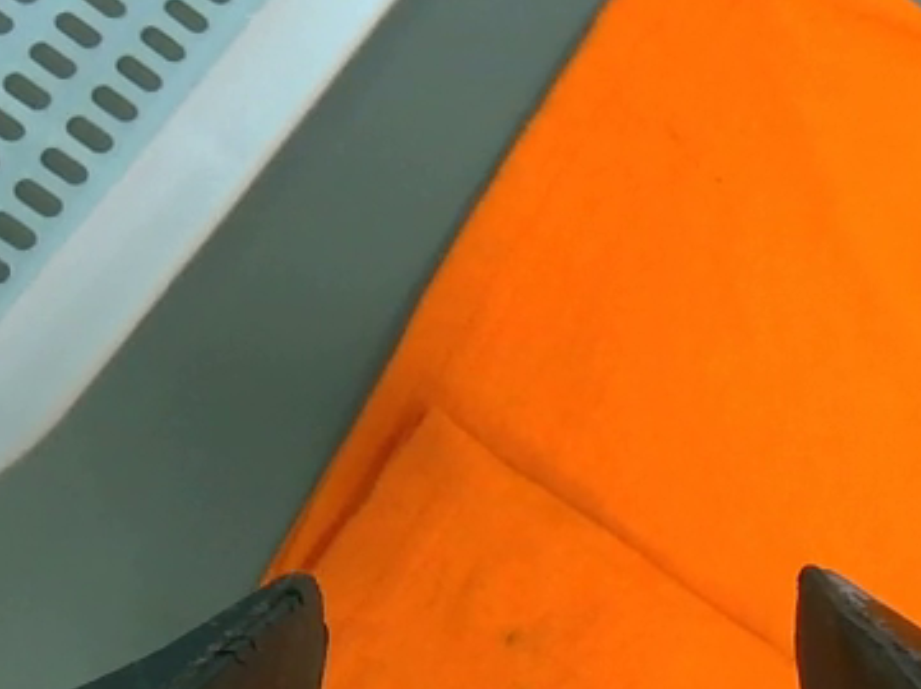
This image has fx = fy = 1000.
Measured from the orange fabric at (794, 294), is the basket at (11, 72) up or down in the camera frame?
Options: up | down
up
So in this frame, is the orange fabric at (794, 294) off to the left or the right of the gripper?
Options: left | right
right
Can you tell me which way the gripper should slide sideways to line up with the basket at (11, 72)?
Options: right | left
left
